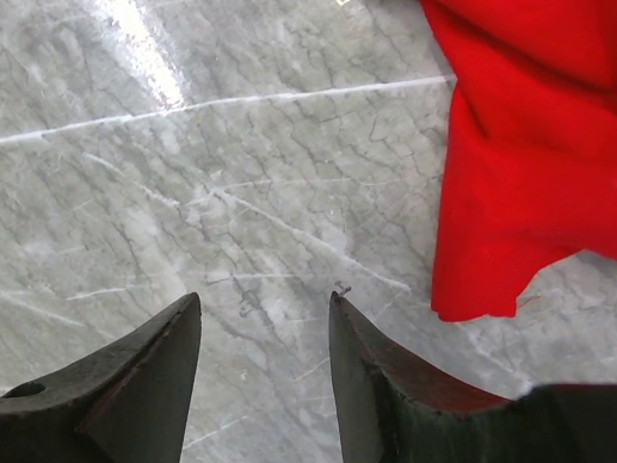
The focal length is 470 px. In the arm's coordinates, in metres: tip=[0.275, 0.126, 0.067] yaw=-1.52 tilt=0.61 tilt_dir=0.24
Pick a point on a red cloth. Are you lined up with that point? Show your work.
Red cloth: pixel (547, 42)
Spot straight below the gripper: (285, 254)
Error right in the image ≈ 0.087 m
Error up in the image ≈ 0.082 m
Image right, in the arm's axes = (cos(yaw), sin(yaw)) = (cos(-1.52), sin(-1.52)) = (0.051, -0.999)
Image up, in the arm's axes = (-sin(yaw), cos(yaw)) = (0.999, 0.051)
Move = error right × image right + error up × image up = 0.087 × (0.051, -0.999) + 0.082 × (0.999, 0.051) = (0.086, -0.083) m
New position = tip + move = (0.275, 0.126) + (0.086, -0.083) = (0.361, 0.043) m
Distance to move = √(0.086² + (-0.083)²) = 0.120 m
Lined up (within 0.02 m)? 0.120 ≥ 0.02, so no
